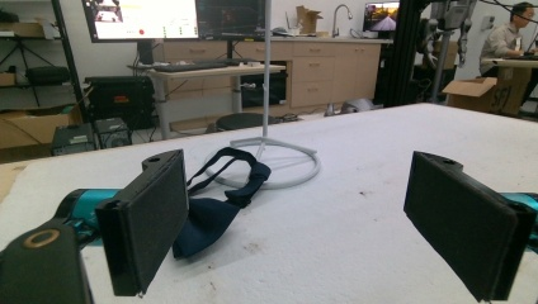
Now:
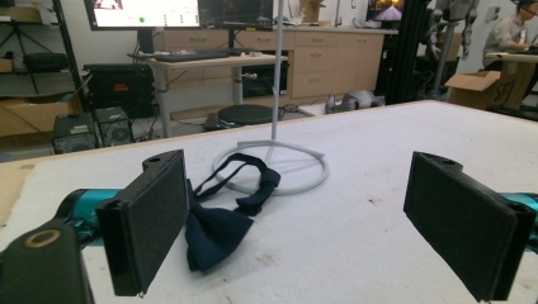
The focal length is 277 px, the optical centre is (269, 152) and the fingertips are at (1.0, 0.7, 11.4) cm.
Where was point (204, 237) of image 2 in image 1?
[190, 226]
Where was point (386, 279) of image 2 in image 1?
[374, 265]
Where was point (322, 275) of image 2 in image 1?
[309, 262]
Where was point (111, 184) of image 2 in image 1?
[109, 184]
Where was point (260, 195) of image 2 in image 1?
[249, 188]
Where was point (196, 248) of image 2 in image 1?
[181, 237]
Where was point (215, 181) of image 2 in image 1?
[204, 176]
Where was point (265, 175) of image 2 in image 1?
[255, 168]
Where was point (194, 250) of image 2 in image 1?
[180, 238]
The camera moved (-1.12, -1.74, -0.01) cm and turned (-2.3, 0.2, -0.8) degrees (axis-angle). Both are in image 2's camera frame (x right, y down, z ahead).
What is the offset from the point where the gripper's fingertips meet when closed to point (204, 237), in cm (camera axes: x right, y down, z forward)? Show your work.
Same point in image 1: (190, 226)
Lens distortion: small
Without the rotation = (190, 226) rotated by (2.3, -0.2, 0.8) degrees = (189, 213)
Disparity in y = 213 − 237 = -24 px
Pixels from centre = 213 − 152 = 61 px
Depth = (focal length × move down − pixels from centre × move ahead) / disparity = (277 × (-1.74) − 61 × (-0.01)) / (-24) = (-481.98 − (-0.61)) / (-24) = -481.37 / (-24) = 20.1 cm
Right of the camera = (x − centre x) × depth / focal length = (204 − 269) × 20.1 / 277 = -4.7 cm
Down from the camera = (y − centre y) × depth / focal length = (237 − 152) × 20.1 / 277 = 6.2 cm
Offset = (right, down, depth) − fingertips = (-4.7, 6.2, 20.1) − (1.0, 0.7, 11.4) = (-5.7, 5.5, 8.7) cm
If I closed now, would that point be between the fingertips? no
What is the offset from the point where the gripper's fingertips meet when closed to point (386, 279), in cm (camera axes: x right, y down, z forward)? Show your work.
Same point in image 1: (374, 265)
Lens distortion: small
Without the rotation = (374, 265) rotated by (2.3, -0.2, 0.8) degrees = (370, 254)
Disparity in y = 254 − 279 = -25 px
Pixels from centre = 254 − 152 = 102 px
Depth = (focal length × move down − pixels from centre × move ahead) / disparity = (277 × (-1.74) − 102 × (-0.01)) / (-25) = (-481.98 − (-1.02)) / (-25) = -480.96 / (-25) = 19.2 cm
Right of the camera = (x − centre x) × depth / focal length = (386 − 269) × 19.2 / 277 = 8.1 cm
Down from the camera = (y − centre y) × depth / focal length = (279 − 152) × 19.2 / 277 = 8.8 cm
Offset = (right, down, depth) − fingertips = (8.1, 8.8, 19.2) − (1.0, 0.7, 11.4) = (7.1, 8.1, 7.8) cm
If I closed now, would that point be between the fingertips? no
